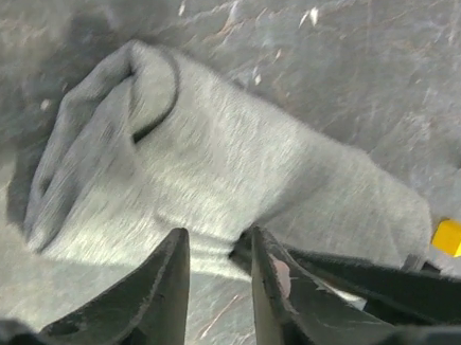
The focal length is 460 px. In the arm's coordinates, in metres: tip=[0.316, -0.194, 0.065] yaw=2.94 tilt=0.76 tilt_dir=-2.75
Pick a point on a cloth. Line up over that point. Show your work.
Cloth: at (175, 152)
Spot straight below the gripper: (152, 187)
Gap right in the image: about 0.013 m
Gap up in the image: about 0.010 m
Image right, in the arm's axes = (cos(yaw), sin(yaw)) = (cos(2.94), sin(2.94)) = (-0.980, 0.200)
Image up, in the arm's axes = (-sin(yaw), cos(yaw)) = (-0.200, -0.980)
Move = gap right * image right + gap up * image up = 0.013 * (-0.980, 0.200) + 0.010 * (-0.200, -0.980) = (-0.015, -0.007) m
Target = tip + move = (0.316, -0.194) + (-0.015, -0.007) = (0.301, -0.201) m
Length of the move = sqrt((-0.015)^2 + (-0.007)^2) = 0.017 m
Already lined up (within 0.02 m)? 0.017 < 0.02, so yes
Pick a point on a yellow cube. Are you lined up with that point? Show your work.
Yellow cube: at (453, 237)
Spot straight below the gripper: (152, 187)
Gap right in the image: about 0.315 m
Gap up in the image: about -0.167 m
Image right, in the arm's axes = (cos(yaw), sin(yaw)) = (cos(2.94), sin(2.94)) = (-0.980, 0.200)
Image up, in the arm's axes = (-sin(yaw), cos(yaw)) = (-0.200, -0.980)
Move = gap right * image right + gap up * image up = 0.315 * (-0.980, 0.200) + (-0.167) * (-0.200, -0.980) = (-0.275, 0.227) m
Target = tip + move = (0.316, -0.194) + (-0.275, 0.227) = (0.041, 0.033) m
Length of the move = sqrt((-0.275)^2 + 0.227^2) = 0.357 m
Lined up (within 0.02 m)? 0.357 >= 0.02, so no
